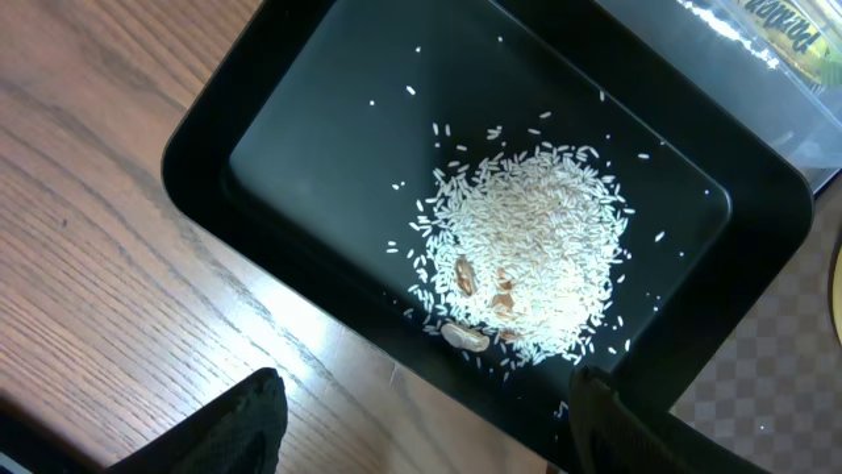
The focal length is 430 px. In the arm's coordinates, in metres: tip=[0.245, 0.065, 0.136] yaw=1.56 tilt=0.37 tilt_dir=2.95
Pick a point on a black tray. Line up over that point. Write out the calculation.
Black tray: pixel (287, 157)
Where the gripper would land: (403, 274)
Gap right in the image ≈ -0.063 m
Gap up in the image ≈ 0.062 m
Image right, in the arm's axes = (cos(yaw), sin(yaw)) = (cos(1.56), sin(1.56)) = (0.011, 1.000)
Image up, in the arm's axes = (-sin(yaw), cos(yaw)) = (-1.000, 0.011)
Move = gap right × image right + gap up × image up = -0.063 × (0.011, 1.000) + 0.062 × (-1.000, 0.011) = (-0.063, -0.062) m
Target = tip + move = (0.245, 0.065) + (-0.063, -0.062) = (0.182, 0.003) m
Length of the move = √((-0.063)² + (-0.062)²) = 0.088 m
Lined up to begin with (within 0.02 m)? 0.088 ≥ 0.02, so no
